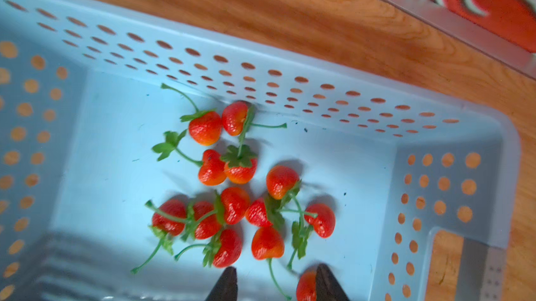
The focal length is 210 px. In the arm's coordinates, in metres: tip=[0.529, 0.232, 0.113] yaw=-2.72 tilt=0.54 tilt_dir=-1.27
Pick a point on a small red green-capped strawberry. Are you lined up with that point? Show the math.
Small red green-capped strawberry: at (268, 242)
Going straight down, the gripper lands at: (273, 237)
Offset right in the picture ≈ -0.003 m
Offset up in the picture ≈ -0.003 m
Picture right, in the arm's axes = (cos(yaw), sin(yaw)) = (cos(-2.72), sin(-2.72)) = (-0.912, -0.409)
Picture up, in the arm's axes = (-sin(yaw), cos(yaw)) = (0.409, -0.912)
Move = offset right × picture right + offset up × picture up = -0.003 × (-0.912, -0.409) + (-0.003) × (0.409, -0.912) = (0.002, 0.004) m
New position = tip + move = (0.529, 0.232) + (0.002, 0.004) = (0.531, 0.236) m
Length of the move = √(0.002² + 0.004²) = 0.004 m
Lined up (within 0.02 m)? 0.004 < 0.02, so yes
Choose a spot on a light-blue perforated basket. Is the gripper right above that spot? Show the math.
Light-blue perforated basket: at (407, 156)
Going straight down, the gripper lands at: (273, 237)
Offset right in the picture ≈ 0.110 m
Offset up in the picture ≈ 0.058 m
Picture right, in the arm's axes = (cos(yaw), sin(yaw)) = (cos(-2.72), sin(-2.72)) = (-0.912, -0.409)
Picture up, in the arm's axes = (-sin(yaw), cos(yaw)) = (0.409, -0.912)
Move = offset right × picture right + offset up × picture up = 0.110 × (-0.912, -0.409) + 0.058 × (0.409, -0.912) = (-0.077, -0.098) m
New position = tip + move = (0.529, 0.232) + (-0.077, -0.098) = (0.452, 0.134) m
Length of the move = √((-0.077)² + (-0.098)²) = 0.125 m
Lined up (within 0.02 m)? 0.125 ≥ 0.02, so no
